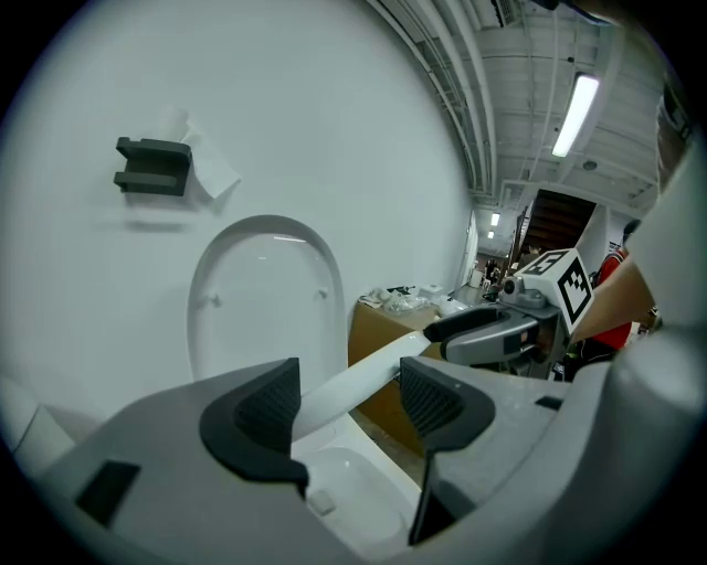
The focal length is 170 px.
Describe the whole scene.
A white toilet with its lid up stands against a plain white wall, with a dark grey holder mounted above it. Gripper jaws are in the foreground, and another gripper with black-and-white markers is on the right near a brown cardboard box. Behind them is a large indoor space with exposed ceiling pipes and bright lights.
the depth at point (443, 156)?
139.4 centimetres
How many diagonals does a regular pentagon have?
A regular pentagon has five diagonals.
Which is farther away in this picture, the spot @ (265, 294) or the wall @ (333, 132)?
the wall
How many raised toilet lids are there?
There is one raised toilet lid.
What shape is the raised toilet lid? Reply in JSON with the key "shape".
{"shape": "oval"}
